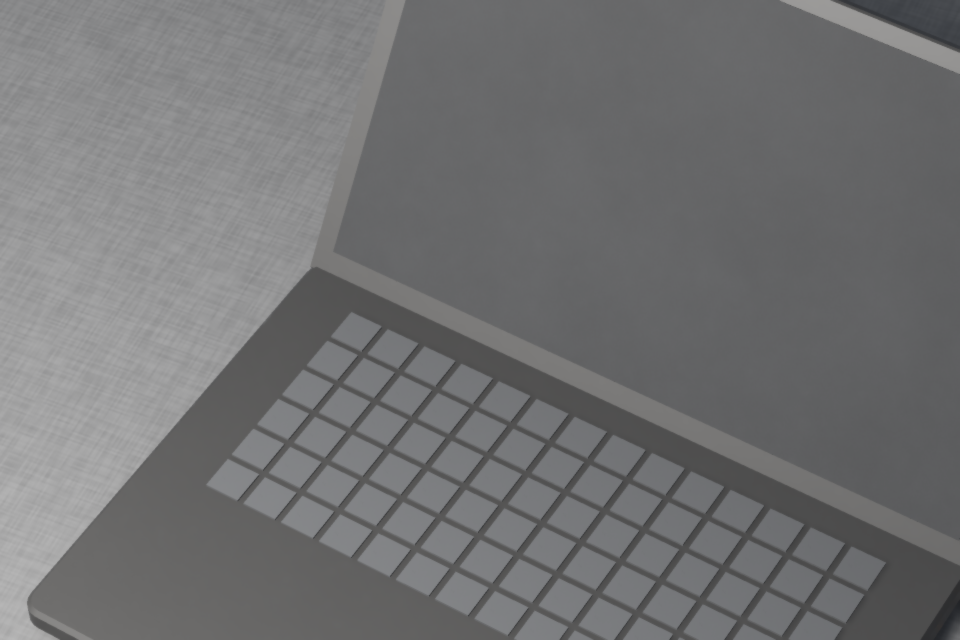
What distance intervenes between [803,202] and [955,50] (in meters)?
0.09

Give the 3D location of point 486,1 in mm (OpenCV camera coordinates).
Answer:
(3, -135, 1461)

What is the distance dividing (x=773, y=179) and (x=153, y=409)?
0.29 meters

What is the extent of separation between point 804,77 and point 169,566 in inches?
12.96

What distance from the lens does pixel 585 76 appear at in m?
1.45

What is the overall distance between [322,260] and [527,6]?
155mm

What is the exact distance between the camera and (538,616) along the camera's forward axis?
1398mm

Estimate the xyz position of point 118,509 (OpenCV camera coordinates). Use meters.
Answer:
(-0.151, 0.079, 1.439)

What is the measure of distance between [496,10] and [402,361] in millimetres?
157

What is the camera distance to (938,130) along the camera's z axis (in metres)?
1.38

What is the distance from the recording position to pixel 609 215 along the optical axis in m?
1.45

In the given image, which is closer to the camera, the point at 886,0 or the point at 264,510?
the point at 264,510

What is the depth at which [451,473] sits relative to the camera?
4.745 feet

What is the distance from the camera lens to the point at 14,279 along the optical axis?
153.9 cm

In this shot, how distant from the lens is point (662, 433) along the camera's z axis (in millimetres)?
1459

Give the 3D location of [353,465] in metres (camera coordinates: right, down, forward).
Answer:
(-0.053, 0.061, 1.450)

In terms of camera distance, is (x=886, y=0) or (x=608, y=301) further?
(x=886, y=0)

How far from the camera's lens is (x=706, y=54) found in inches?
55.88

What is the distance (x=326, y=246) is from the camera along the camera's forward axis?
1.52m

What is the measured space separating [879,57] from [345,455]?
28.1cm
